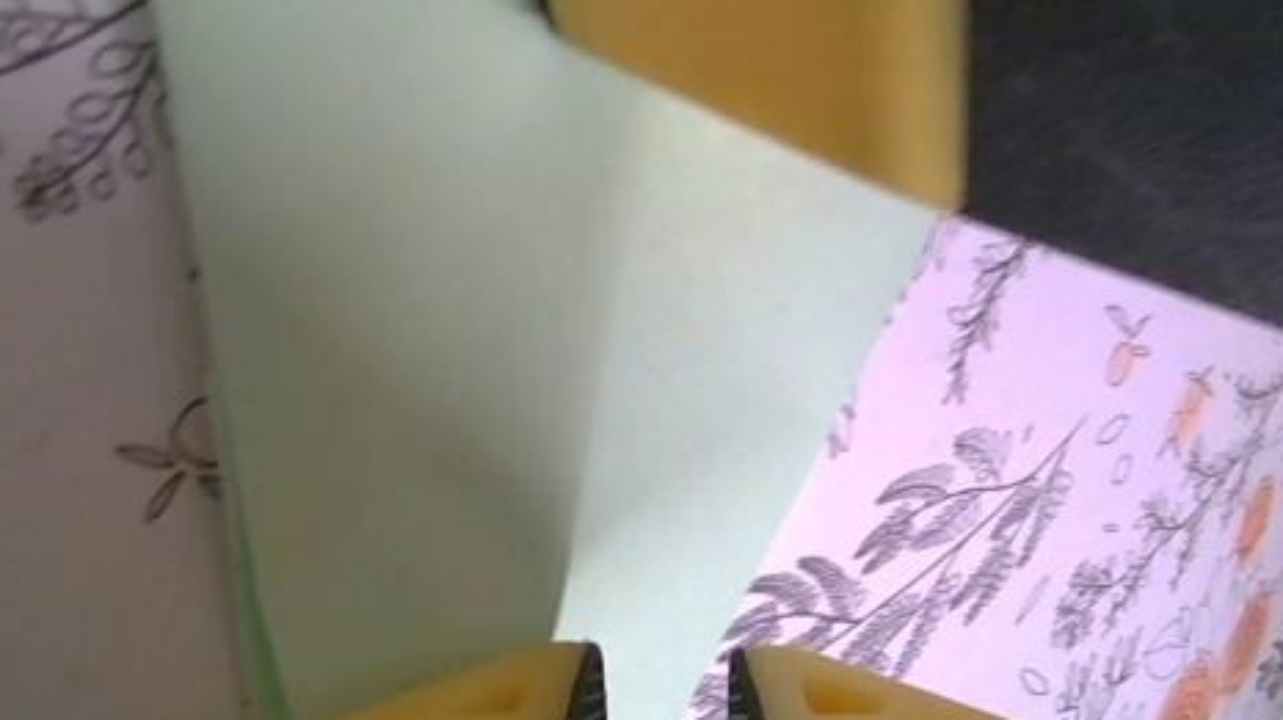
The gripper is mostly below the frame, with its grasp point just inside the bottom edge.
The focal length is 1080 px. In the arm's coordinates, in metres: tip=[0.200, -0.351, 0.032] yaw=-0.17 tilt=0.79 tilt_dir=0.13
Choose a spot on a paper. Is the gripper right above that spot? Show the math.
Paper: at (542, 324)
Where the gripper would land: (542, 618)
Offset right in the picture ≈ 0.000 m
Offset up in the picture ≈ 0.030 m
Picture right, in the arm's axes = (cos(yaw), sin(yaw)) = (cos(-0.17), sin(-0.17)) = (0.986, -0.169)
Picture up, in the arm's axes = (-sin(yaw), cos(yaw)) = (0.169, 0.986)
Move = offset right × picture right + offset up × picture up = 0.000 × (0.986, -0.169) + 0.030 × (0.169, 0.986) = (0.005, 0.030) m
New position = tip + move = (0.200, -0.351) + (0.005, 0.030) = (0.205, -0.321) m
Distance to move = √(0.005² + 0.030²) = 0.030 m
Lined up (within 0.02 m)? 0.030 ≥ 0.02, so no
